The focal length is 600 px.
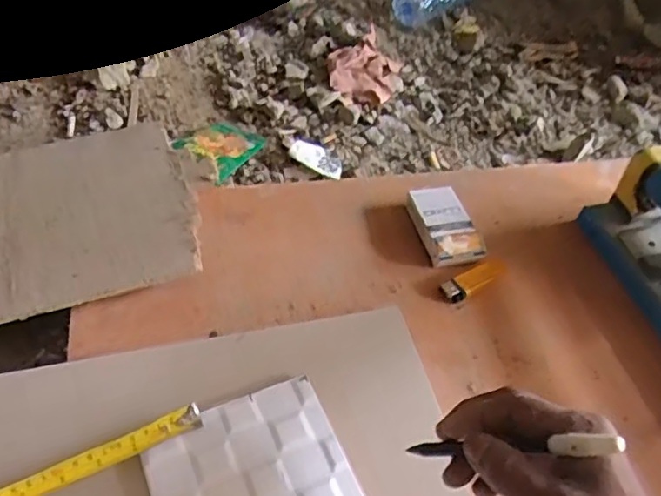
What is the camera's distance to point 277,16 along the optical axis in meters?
0.914

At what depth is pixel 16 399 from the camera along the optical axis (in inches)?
17.98

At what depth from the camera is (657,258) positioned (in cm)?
60.1

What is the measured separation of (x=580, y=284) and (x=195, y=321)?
381mm

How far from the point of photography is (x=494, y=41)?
3.162 feet

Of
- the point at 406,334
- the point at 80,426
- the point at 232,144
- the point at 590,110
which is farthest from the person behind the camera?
the point at 590,110

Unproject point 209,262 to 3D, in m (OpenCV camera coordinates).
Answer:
(-0.113, 0.013, 0.565)

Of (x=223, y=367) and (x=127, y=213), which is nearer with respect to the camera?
(x=223, y=367)

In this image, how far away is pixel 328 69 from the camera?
2.788 ft

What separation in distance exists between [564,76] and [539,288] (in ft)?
1.520

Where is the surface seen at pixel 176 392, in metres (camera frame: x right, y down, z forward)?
(-0.123, 0.115, 0.482)

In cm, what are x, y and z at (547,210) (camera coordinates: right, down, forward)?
(24.1, -4.2, 67.1)

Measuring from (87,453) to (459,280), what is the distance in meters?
0.357

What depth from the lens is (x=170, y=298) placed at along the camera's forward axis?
1.774ft

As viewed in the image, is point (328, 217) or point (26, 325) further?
point (328, 217)

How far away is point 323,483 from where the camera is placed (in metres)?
0.442

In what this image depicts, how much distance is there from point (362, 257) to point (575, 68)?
21.84 inches

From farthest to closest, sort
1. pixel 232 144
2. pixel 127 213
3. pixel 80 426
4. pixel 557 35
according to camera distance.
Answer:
pixel 557 35 → pixel 232 144 → pixel 127 213 → pixel 80 426

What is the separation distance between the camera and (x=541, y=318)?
578 mm

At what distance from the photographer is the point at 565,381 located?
54.0 cm

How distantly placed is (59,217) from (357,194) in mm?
305

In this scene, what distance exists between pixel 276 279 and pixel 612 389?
0.320 meters

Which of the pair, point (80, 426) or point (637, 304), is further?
point (637, 304)
